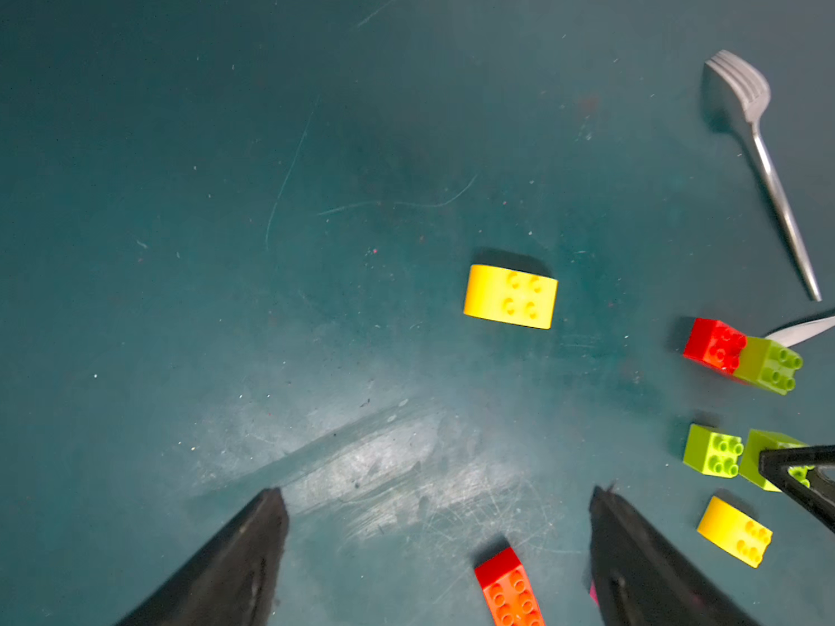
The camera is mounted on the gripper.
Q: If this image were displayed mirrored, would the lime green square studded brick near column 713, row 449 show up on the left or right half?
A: Left.
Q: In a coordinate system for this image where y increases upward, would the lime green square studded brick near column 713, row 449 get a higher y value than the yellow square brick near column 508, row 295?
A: No.
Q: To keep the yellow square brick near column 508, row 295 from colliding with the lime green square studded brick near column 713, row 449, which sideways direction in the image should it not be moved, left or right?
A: Right.
